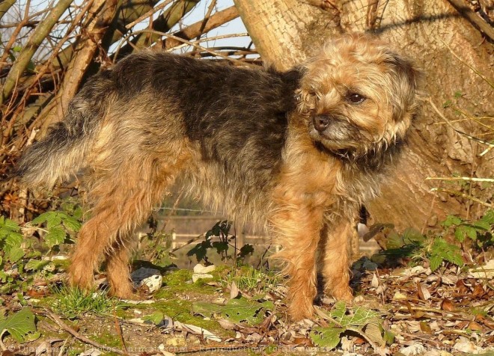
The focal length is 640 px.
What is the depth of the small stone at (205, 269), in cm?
568.0
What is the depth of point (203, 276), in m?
5.453
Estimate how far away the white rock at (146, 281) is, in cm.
528.9
